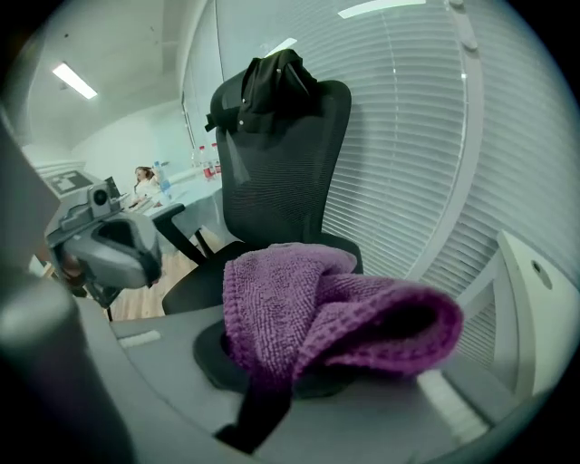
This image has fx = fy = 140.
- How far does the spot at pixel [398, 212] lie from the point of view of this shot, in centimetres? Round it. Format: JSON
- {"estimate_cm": 32}
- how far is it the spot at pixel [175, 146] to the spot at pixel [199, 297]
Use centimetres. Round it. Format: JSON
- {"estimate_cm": 398}
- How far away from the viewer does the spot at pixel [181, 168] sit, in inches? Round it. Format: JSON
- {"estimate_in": 114}
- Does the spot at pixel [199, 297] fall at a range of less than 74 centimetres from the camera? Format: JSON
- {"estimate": true}
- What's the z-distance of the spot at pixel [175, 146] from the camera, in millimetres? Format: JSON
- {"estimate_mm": 2559}
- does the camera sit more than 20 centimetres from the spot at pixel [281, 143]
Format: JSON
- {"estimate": true}
